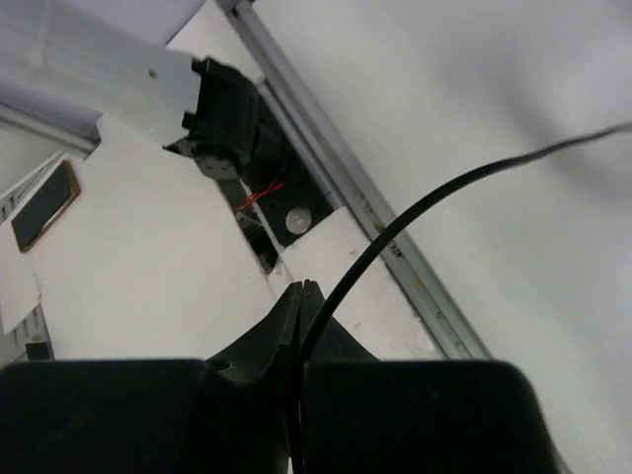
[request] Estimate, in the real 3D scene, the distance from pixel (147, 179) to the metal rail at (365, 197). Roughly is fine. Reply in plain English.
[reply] The distance is about 13 in.
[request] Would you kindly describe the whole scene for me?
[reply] The view looks down at a tilted white work surface with a metal rail running diagonally across it. Near the top left there is a pale tubular part with a black joint, above a dark opening with red wires and a round metallic piece. Dark gripper fingers fill the bottom edge, and a black cable curves up from them towards the right.
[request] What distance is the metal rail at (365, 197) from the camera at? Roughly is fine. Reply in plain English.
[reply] Depth: 15 in.
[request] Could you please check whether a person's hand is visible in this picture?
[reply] No, there isn't one in view.
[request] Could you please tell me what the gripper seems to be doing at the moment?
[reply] Hovering, apparently holding nothing
